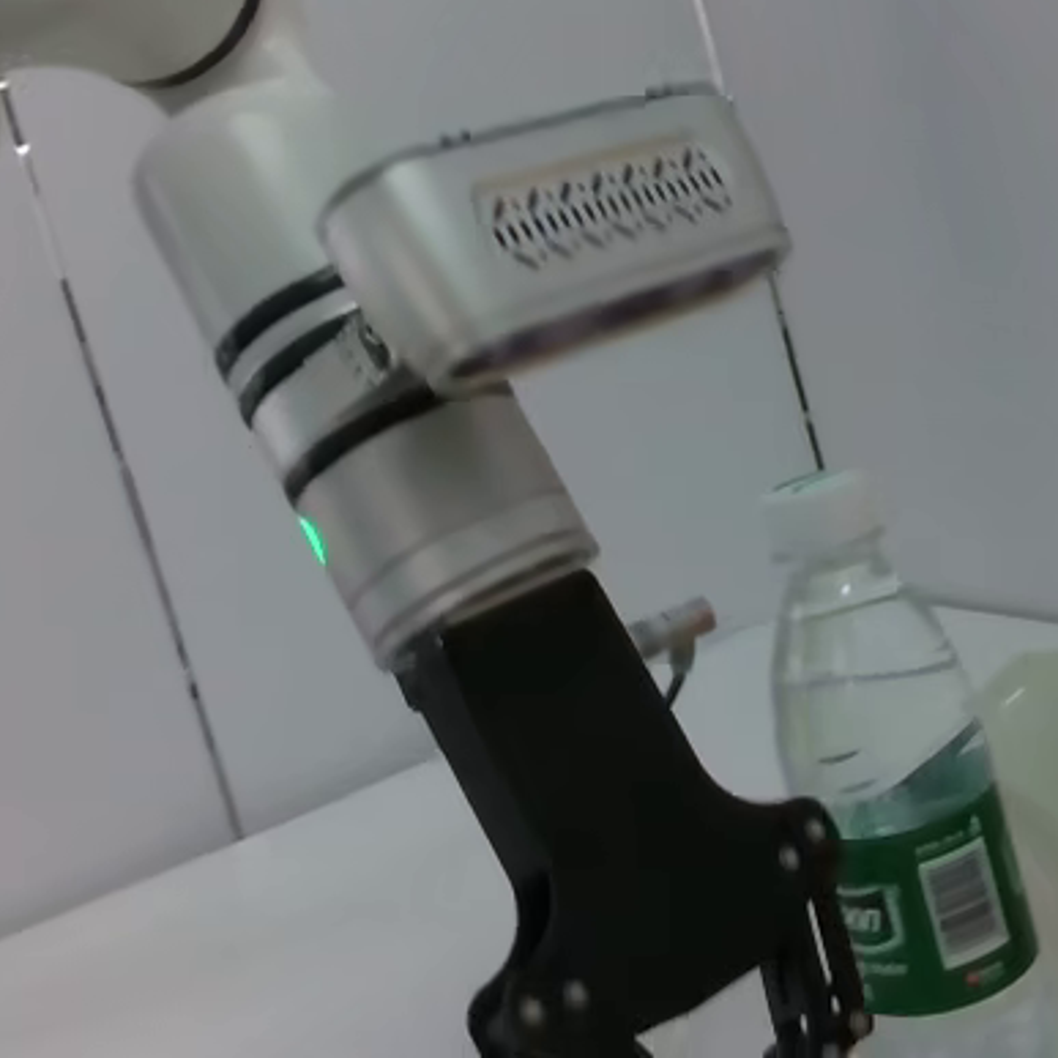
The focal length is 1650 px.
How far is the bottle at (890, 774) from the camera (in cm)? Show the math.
Physical size ≈ 5.2 cm
Endpoints: (812, 795), (987, 750)
Apparent size = √((987 - 812)² + (795 - 750)²) = 181 px
Distance from the camera = focal length × physical size / apparent size = 1650 × 5.2 / 181 = 47.4 cm
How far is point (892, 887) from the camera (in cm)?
46.5
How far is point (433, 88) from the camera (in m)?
0.989
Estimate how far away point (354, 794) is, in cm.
96.6
